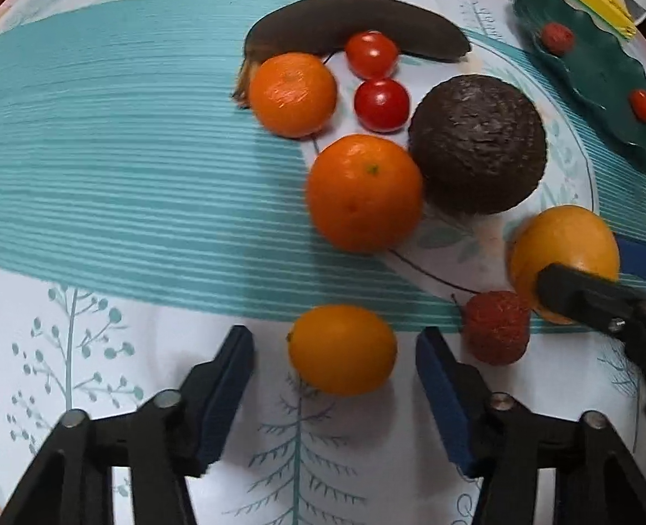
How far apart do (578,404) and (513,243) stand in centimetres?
9.7

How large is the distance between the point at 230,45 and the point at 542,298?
210 millimetres

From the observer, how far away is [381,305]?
13.6 centimetres

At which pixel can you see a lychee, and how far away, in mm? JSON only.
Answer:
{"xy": [496, 326], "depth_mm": 113}

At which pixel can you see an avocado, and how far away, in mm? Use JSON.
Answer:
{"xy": [479, 144], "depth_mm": 105}

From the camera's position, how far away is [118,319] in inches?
4.80

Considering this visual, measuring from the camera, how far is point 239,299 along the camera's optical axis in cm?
13.1

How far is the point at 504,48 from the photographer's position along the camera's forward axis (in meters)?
0.205

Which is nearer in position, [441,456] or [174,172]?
[441,456]

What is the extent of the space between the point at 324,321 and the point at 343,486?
0.232 ft

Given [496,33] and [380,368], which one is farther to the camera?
[496,33]

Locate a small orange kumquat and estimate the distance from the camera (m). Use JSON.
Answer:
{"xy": [342, 350], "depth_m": 0.102}

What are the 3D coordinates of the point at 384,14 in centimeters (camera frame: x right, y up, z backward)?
(3.5, 14.1, -15.5)

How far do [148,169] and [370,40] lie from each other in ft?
0.431

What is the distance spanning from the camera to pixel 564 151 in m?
0.179

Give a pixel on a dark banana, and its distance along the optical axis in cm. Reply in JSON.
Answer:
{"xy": [360, 20], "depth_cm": 15.4}

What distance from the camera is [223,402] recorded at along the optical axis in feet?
0.278

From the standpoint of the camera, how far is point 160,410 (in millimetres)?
71

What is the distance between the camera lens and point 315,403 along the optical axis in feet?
0.403

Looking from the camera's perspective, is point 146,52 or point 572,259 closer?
point 572,259

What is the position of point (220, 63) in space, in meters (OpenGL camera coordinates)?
(-0.060, 0.113, -0.165)
